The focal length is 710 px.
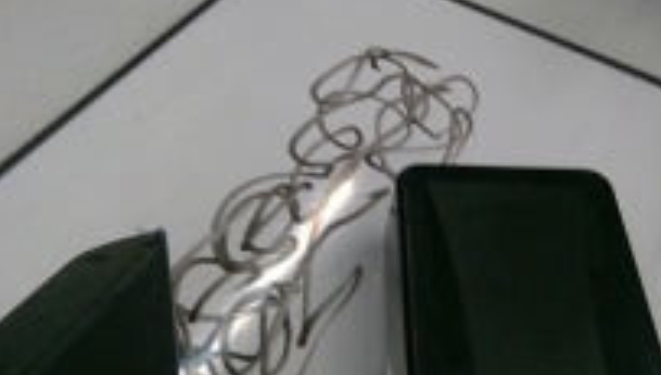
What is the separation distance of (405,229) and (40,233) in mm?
89

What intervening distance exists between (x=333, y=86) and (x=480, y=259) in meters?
0.089

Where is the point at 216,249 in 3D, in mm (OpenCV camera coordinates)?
(-27, 15, 170)

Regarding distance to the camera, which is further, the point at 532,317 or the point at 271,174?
the point at 271,174

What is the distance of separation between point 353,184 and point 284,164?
0.74 inches

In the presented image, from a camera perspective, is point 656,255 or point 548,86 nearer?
point 656,255

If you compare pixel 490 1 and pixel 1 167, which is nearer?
pixel 1 167

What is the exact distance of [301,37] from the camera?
222mm

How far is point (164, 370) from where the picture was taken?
9.3 cm

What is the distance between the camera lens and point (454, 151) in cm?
19.3

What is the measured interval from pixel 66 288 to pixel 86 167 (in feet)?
0.360

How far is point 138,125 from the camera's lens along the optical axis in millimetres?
196

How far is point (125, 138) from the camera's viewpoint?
0.193 metres

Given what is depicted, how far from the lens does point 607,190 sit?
14.8 centimetres

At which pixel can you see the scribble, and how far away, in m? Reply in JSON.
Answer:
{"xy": [304, 239], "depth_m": 0.172}

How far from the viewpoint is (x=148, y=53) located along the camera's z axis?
215 millimetres

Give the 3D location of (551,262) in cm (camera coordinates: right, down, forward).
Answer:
(4.4, 1.5, 13.6)

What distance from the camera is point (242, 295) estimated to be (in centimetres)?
16.2
